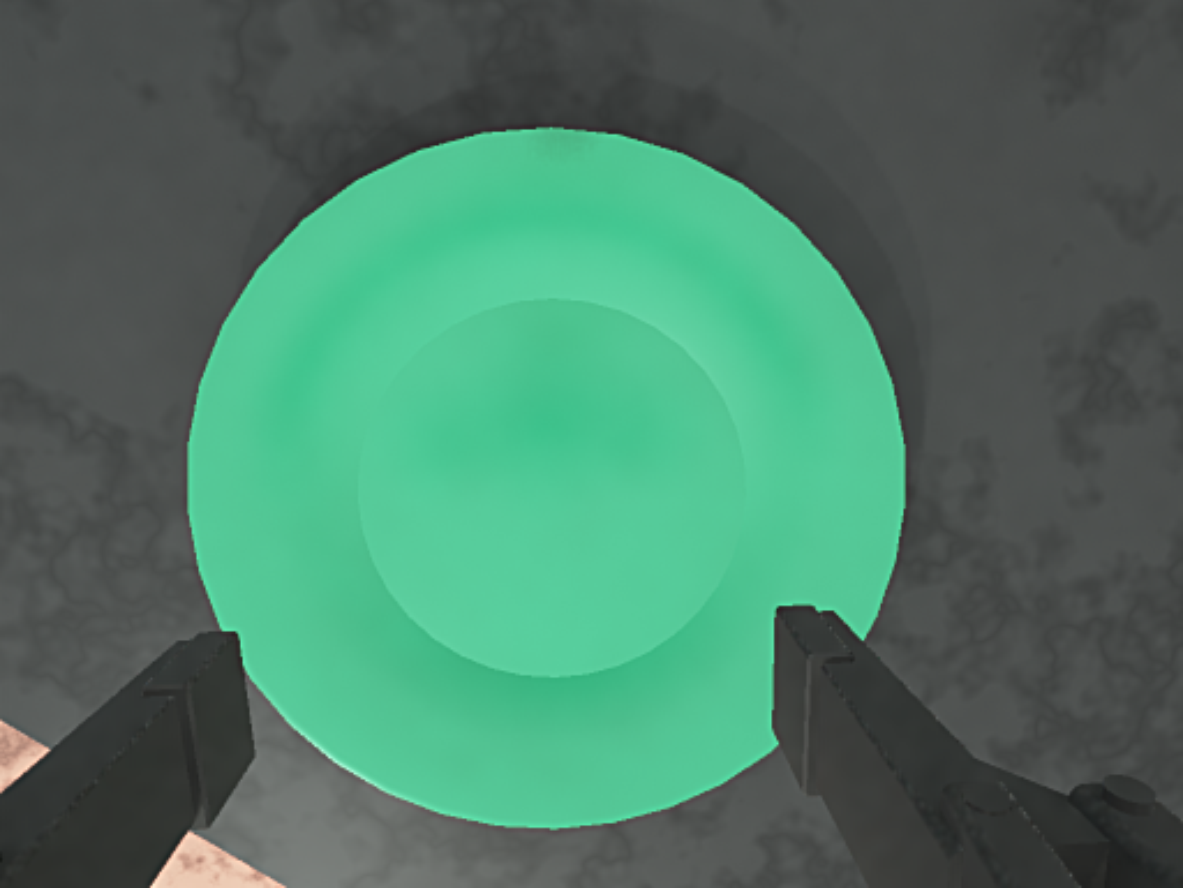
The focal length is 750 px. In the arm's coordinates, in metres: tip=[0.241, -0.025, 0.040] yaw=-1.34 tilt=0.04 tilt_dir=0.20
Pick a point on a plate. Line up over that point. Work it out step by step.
Plate: pixel (541, 475)
Spot straight below the gripper: (534, 511)
Offset right in the picture: about 0.003 m
Offset up in the picture: about 0.013 m
Picture right, in the arm's axes = (cos(yaw), sin(yaw)) = (cos(-1.34), sin(-1.34)) = (0.229, -0.973)
Picture up, in the arm's axes = (-sin(yaw), cos(yaw)) = (0.973, 0.229)
Move = offset right * picture right + offset up * picture up = 0.003 * (0.229, -0.973) + 0.013 * (0.973, 0.229) = (0.013, 0.000) m
Target = tip + move = (0.241, -0.025) + (0.013, 0.000) = (0.254, -0.025) m
Length of the move = sqrt(0.013^2 + 0.000^2) = 0.013 m
Already lined up (within 0.02 m)? 0.013 < 0.02, so yes
